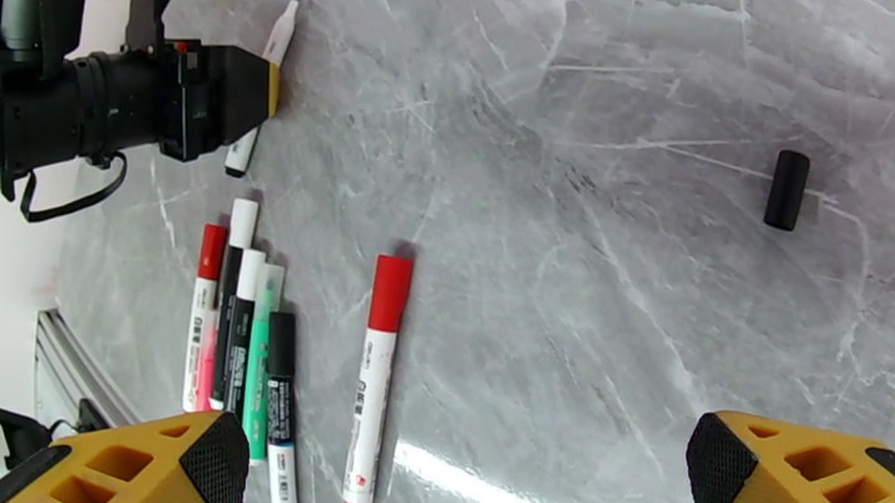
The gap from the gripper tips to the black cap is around 6.6 inches.
